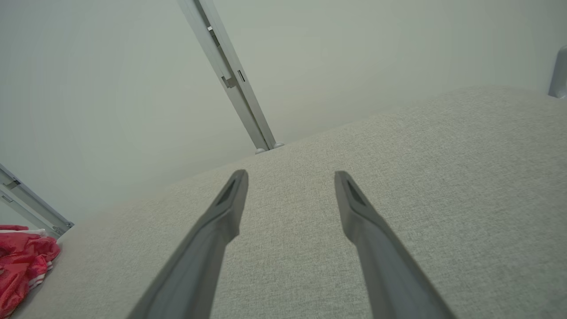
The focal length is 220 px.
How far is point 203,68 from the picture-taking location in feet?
2.08

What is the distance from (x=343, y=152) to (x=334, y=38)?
0.41m

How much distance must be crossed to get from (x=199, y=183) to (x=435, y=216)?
39.3cm

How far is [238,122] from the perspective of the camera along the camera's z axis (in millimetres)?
723

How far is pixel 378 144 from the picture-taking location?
0.33 m

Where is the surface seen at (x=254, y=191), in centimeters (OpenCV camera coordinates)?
(-4.4, 5.0, 33.9)

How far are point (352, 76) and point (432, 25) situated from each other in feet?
0.78

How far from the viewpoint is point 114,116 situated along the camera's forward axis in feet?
2.33

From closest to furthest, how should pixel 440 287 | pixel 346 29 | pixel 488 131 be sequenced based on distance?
pixel 440 287
pixel 488 131
pixel 346 29

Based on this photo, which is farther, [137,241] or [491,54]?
[491,54]

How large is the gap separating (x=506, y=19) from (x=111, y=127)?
123.1 centimetres

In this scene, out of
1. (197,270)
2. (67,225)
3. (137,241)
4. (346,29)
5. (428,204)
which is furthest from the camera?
(67,225)

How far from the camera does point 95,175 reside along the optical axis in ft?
2.73

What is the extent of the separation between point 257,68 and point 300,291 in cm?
58.9

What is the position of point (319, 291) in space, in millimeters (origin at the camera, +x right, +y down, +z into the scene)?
(32, 116, 189)

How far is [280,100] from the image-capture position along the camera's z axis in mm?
686

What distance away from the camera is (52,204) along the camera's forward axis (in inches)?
35.98

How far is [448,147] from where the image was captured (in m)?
0.27

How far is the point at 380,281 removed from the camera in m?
0.06

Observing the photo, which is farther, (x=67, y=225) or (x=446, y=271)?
(x=67, y=225)

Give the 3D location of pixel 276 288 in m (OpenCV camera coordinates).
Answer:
(-0.006, 0.122, 0.205)

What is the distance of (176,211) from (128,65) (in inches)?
20.21

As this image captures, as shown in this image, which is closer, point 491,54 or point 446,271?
point 446,271
